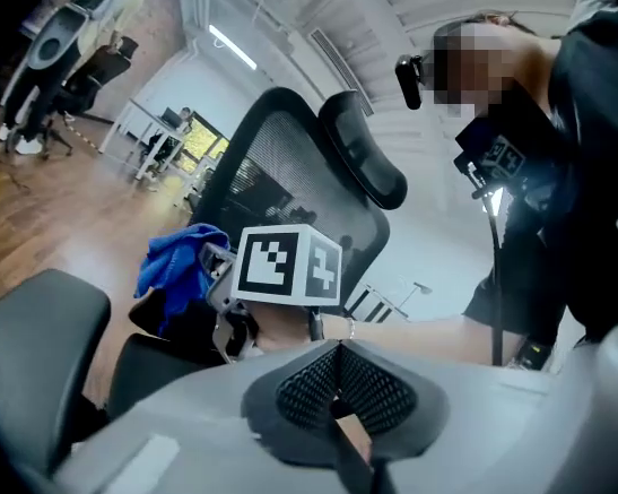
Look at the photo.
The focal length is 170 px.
lens-to-surface at 427,205 distance - 9.0 ft
the surface at 382,105 z distance from camera - 6.5 ft
the surface at 354,250 camera distance - 1.6 ft
depth to the surface at 277,118 - 0.9 ft
true distance the surface at 382,105 to the surface at 277,118 - 9.1 ft
